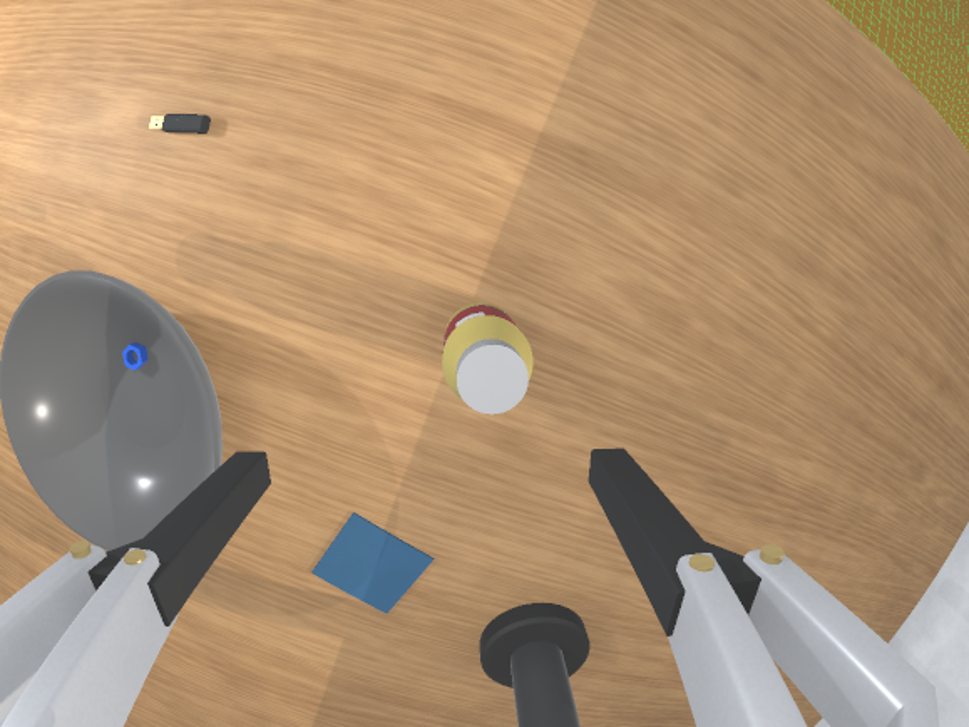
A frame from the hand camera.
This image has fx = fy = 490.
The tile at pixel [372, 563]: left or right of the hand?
Looks like left.
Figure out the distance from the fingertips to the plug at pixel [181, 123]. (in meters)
Distance is 0.273 m.
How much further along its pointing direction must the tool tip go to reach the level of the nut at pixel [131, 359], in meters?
It's 0.163 m.
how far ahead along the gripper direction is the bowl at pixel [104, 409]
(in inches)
Still 6.5 in.
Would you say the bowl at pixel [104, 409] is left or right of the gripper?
My answer: left.
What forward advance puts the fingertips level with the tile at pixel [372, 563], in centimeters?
Around 17.3 cm forward.
